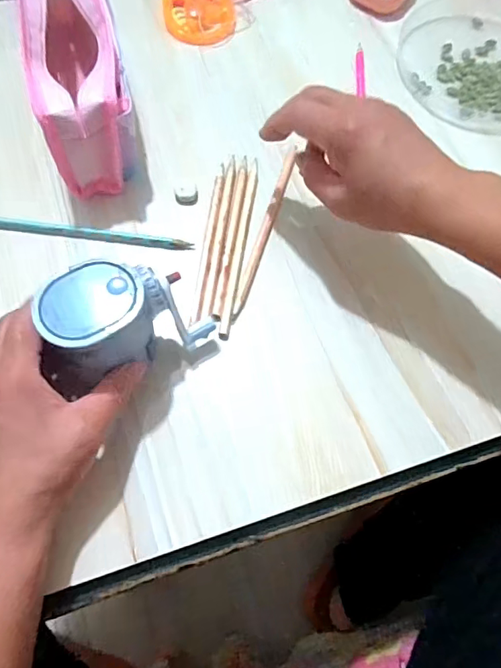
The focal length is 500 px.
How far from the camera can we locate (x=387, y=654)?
0.533 meters

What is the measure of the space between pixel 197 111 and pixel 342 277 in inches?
7.93

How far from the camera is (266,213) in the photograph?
395 millimetres

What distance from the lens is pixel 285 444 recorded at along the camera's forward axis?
334 millimetres

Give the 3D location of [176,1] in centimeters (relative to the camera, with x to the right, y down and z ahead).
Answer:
(-7.1, -32.0, 47.4)

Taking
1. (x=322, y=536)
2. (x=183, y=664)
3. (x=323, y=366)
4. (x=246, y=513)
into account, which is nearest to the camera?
(x=246, y=513)

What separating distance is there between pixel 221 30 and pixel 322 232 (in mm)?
239

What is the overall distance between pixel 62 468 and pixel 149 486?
0.220 feet

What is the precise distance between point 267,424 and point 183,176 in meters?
0.210

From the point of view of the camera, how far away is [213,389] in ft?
1.126

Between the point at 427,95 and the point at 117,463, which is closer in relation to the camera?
the point at 117,463

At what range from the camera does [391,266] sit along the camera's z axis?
15.10 inches

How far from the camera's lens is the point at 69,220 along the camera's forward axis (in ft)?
1.262

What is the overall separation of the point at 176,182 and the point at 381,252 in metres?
0.172

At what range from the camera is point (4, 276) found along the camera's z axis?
36.7 centimetres

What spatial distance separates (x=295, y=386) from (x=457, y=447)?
11.5cm

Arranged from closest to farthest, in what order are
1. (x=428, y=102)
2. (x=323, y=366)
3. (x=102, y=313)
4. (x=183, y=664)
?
(x=102, y=313) → (x=323, y=366) → (x=428, y=102) → (x=183, y=664)

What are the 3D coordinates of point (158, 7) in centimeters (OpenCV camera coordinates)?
(-8.9, -31.5, 47.5)

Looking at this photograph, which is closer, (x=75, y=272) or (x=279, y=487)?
(x=75, y=272)

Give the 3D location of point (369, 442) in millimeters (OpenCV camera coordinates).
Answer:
(79, 72, 335)

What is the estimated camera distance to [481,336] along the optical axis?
1.208ft

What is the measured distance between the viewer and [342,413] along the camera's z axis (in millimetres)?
341

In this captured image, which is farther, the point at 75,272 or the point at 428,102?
the point at 428,102
